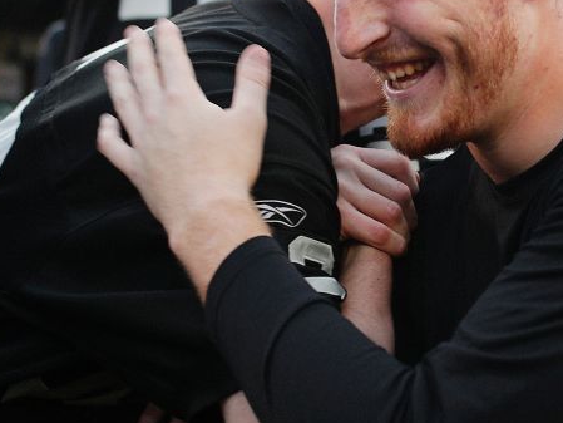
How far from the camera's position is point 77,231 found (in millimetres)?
1881

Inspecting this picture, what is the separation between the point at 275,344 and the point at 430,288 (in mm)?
615

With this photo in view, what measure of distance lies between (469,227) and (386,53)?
409 millimetres

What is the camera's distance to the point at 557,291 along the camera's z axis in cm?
154

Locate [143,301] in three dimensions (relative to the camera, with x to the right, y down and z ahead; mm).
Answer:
(-206, 136, 1816)

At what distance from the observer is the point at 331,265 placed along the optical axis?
1920 mm

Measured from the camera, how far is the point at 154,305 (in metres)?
1.81

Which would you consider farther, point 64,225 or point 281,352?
point 64,225

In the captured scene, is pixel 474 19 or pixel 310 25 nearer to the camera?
pixel 474 19

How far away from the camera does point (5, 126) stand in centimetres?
212

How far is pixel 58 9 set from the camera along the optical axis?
3101 cm

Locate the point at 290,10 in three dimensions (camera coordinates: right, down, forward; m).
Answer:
(0.02, -0.36, 2.11)

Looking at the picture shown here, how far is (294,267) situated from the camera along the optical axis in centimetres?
165

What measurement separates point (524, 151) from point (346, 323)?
0.50 metres

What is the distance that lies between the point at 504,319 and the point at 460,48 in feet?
1.50

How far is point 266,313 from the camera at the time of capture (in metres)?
1.56

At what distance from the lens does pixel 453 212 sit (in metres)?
2.13

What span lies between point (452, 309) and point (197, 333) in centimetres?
50

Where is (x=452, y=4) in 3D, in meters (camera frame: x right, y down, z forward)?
(0.26, -0.31, 1.74)

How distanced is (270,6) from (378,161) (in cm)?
34
